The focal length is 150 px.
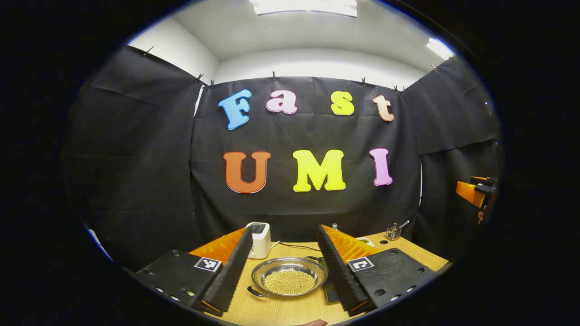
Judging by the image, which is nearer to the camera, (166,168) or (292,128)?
(166,168)

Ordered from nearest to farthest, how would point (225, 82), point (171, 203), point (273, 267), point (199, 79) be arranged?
point (273, 267)
point (171, 203)
point (199, 79)
point (225, 82)

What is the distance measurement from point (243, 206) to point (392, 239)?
3.281ft

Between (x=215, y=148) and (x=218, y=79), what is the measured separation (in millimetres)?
1005

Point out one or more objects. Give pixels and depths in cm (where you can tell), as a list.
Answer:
- wooden table (281, 310)
- cooktop (330, 290)
- white toaster (260, 240): 54.3 cm
- shallow steel pot (289, 276)

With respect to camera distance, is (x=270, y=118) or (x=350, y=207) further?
(x=270, y=118)

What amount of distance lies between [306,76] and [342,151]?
0.834 meters

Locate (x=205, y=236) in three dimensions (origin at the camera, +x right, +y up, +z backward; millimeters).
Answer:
(-617, -595, -824)

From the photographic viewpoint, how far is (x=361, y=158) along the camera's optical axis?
3.230 feet

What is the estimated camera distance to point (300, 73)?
112.7cm

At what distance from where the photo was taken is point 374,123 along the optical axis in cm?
101.6

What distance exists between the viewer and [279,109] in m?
1.023

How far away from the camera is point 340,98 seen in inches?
42.17

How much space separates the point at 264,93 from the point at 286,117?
328 mm

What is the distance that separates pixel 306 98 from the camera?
1053 millimetres

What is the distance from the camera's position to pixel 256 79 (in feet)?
3.478

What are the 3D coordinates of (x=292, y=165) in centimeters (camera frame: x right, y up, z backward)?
(2.2, 0.3, -97.1)

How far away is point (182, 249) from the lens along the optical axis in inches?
24.79
